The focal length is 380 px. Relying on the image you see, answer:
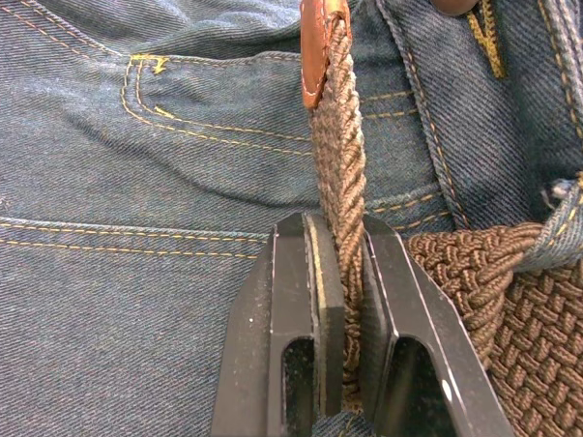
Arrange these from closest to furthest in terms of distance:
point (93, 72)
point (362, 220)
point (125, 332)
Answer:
point (362, 220) < point (125, 332) < point (93, 72)

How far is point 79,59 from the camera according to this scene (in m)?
0.13

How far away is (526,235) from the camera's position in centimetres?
7.5

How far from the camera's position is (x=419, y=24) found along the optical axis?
0.330 ft

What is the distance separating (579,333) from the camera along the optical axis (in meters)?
0.07

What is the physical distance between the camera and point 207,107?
120 mm

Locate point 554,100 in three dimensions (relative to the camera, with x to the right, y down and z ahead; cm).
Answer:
(5.6, -2.5, 8.0)

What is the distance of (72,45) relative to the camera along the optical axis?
13.5 centimetres

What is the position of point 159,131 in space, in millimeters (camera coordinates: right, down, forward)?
(-40, -27, 116)

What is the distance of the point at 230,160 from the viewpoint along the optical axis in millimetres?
112

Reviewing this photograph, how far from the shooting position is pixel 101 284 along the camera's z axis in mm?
100

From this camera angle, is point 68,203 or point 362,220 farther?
point 68,203

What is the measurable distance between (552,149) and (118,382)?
4.42 inches

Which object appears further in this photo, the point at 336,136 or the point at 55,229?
the point at 55,229

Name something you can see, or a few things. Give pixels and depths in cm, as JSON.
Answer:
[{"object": "belt", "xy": [337, 188], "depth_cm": 7.2}]

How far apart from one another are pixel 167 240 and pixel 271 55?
7.0cm

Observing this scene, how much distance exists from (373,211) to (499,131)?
0.04m

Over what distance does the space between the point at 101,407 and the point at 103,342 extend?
0.047ft
